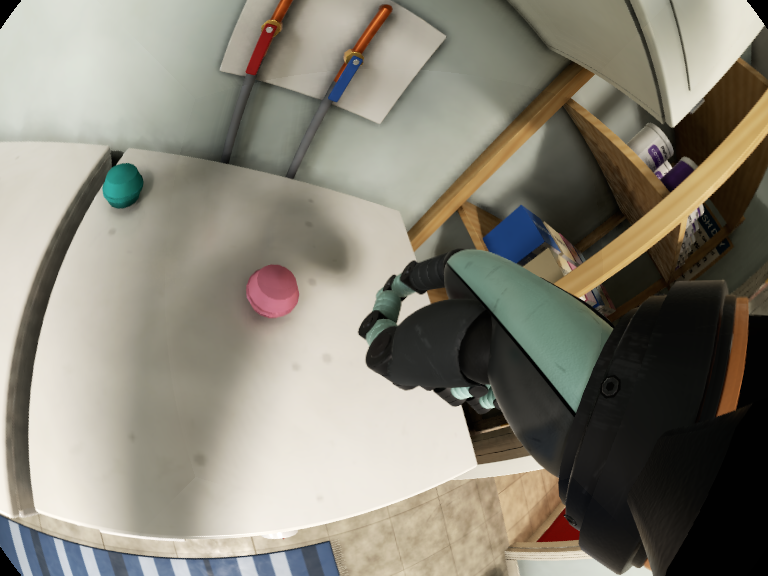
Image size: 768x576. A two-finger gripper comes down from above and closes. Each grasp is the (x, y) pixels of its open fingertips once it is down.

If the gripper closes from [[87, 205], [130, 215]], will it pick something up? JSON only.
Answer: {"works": false, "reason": "misses"}

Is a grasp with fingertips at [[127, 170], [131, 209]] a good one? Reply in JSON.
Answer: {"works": true}

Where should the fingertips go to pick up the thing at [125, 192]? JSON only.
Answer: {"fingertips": [[102, 202], [144, 177]]}

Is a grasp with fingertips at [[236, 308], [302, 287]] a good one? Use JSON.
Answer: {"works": true}

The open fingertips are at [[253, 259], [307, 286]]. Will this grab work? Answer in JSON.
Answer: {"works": false, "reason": "slips"}

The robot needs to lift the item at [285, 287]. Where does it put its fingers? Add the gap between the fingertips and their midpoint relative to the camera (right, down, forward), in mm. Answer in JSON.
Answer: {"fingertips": [[238, 280], [303, 309]], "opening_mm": 86, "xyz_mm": [-133, 9, 310]}

